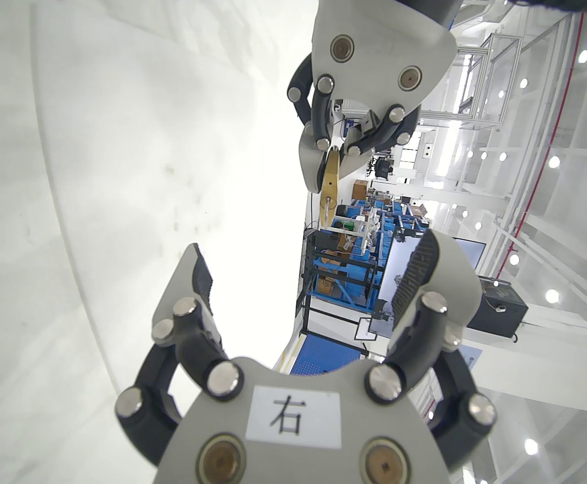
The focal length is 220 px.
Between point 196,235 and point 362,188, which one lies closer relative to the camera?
point 196,235

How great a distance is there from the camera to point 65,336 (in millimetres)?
135

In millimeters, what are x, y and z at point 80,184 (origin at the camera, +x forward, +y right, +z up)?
(127, -127, 32)

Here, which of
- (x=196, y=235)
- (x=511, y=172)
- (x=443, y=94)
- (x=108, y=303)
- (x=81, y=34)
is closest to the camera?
(x=81, y=34)

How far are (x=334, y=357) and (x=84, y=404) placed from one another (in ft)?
10.481

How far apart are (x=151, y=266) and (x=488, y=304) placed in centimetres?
359.5

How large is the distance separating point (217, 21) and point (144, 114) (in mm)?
115

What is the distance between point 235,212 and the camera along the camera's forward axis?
0.269 m

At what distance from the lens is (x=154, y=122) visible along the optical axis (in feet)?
0.515

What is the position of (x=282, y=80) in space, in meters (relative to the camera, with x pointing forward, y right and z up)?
(0.289, -0.009, 0.210)

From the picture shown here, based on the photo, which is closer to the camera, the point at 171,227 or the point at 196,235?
the point at 171,227

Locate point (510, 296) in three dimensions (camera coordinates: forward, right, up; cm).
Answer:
(256.4, 280.1, -76.8)

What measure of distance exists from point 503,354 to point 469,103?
3029mm

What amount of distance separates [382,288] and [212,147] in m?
2.260

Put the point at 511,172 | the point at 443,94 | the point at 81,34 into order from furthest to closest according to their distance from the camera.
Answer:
the point at 511,172, the point at 443,94, the point at 81,34

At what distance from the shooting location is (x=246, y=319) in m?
0.357

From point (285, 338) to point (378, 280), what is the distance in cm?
206.1

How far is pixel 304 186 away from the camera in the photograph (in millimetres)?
453

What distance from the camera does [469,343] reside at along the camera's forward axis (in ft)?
8.330

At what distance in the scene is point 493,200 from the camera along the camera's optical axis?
480.6 cm

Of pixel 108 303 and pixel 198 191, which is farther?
pixel 198 191

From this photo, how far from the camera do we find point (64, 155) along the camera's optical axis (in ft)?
0.380

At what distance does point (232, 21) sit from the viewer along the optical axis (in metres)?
0.194
